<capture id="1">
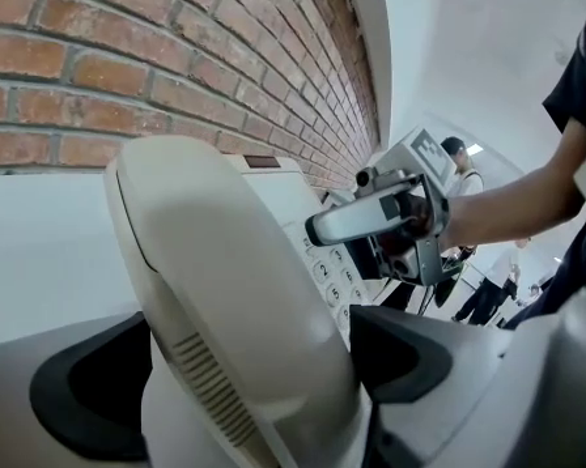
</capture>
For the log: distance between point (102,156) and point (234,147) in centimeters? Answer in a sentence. A straight line from point (102,156) to point (234,147) would be 30 cm long.
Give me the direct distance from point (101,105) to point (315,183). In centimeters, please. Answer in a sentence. distance from point (101,105) to point (315,183) is roughly 106 cm
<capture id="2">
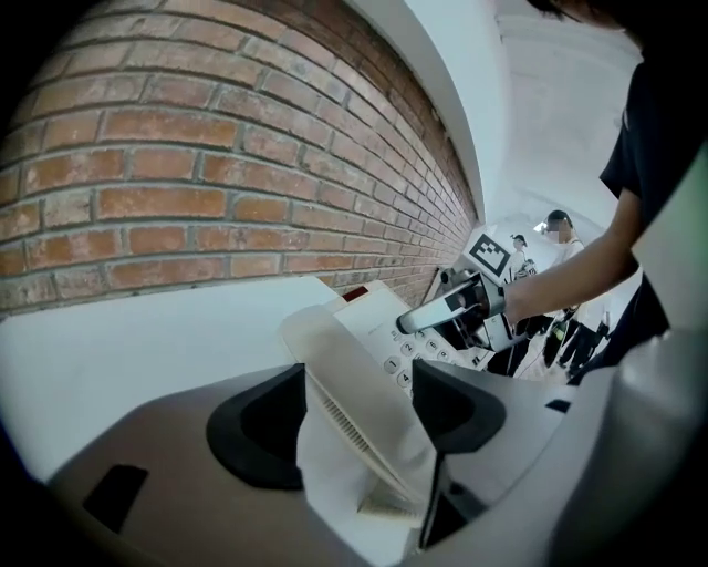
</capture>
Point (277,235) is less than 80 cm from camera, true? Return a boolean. true
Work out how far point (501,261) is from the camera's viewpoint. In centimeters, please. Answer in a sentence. Looking through the camera, point (501,261) is about 18 cm away.
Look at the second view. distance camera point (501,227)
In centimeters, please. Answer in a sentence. Point (501,227) has a depth from the camera of 210 cm.
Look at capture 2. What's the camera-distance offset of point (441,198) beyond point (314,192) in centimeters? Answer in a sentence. The additional distance from the camera to point (441,198), beyond point (314,192), is 50 cm.
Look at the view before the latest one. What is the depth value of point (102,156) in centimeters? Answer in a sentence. The distance between the lens and point (102,156) is 20 cm.
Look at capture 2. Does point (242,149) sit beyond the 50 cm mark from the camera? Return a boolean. false
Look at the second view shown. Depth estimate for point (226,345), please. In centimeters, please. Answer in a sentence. The range from the camera to point (226,345) is 21 cm.
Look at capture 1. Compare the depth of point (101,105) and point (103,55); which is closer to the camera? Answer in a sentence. Point (101,105) and point (103,55) differ in depth, and the closer of them is point (103,55).
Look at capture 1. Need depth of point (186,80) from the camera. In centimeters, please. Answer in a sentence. In camera coordinates, point (186,80) has a depth of 24 cm.
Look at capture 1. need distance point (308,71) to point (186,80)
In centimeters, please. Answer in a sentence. In the real scene, point (308,71) and point (186,80) are separated by 40 cm, point to point.
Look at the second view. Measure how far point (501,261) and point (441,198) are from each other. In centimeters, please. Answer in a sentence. Measured point to point, point (501,261) and point (441,198) are 86 cm apart.
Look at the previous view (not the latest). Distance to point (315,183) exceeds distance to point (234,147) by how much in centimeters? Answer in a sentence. Depth-wise, point (315,183) exceeds point (234,147) by 70 cm.
